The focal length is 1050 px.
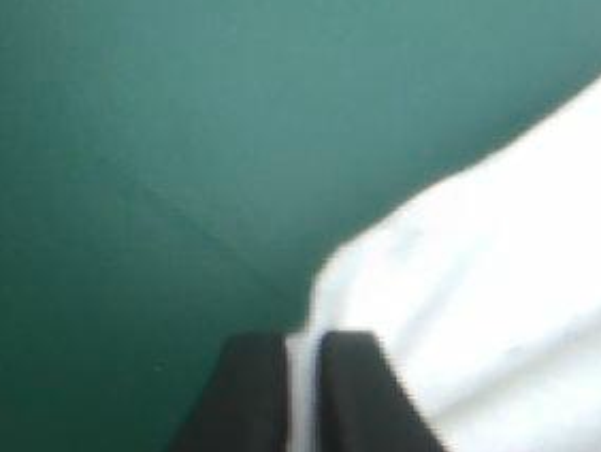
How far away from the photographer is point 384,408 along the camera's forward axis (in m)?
0.10

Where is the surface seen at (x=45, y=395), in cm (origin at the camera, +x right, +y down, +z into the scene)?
(-6.7, 4.4, 28.4)

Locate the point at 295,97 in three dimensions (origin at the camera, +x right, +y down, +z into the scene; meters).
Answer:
(-0.002, -0.036, 0.294)

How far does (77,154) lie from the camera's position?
0.29m

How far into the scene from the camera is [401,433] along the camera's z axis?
0.10m

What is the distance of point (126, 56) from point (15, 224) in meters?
0.06

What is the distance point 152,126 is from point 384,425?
8.02 inches

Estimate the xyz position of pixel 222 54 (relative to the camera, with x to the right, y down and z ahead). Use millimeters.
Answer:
(-22, -48, 292)

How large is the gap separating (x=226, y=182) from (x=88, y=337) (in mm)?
56

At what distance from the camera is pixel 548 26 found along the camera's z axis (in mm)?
303

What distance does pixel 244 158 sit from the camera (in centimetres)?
29.2

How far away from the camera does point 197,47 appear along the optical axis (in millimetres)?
292

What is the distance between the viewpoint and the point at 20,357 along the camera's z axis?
0.28 meters

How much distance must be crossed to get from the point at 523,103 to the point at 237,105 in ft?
0.27

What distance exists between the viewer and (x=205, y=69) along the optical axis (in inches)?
11.48

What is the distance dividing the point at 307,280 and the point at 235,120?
49 mm

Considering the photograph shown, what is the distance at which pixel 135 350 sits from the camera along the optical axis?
11.27 inches

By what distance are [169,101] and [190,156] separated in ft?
0.06
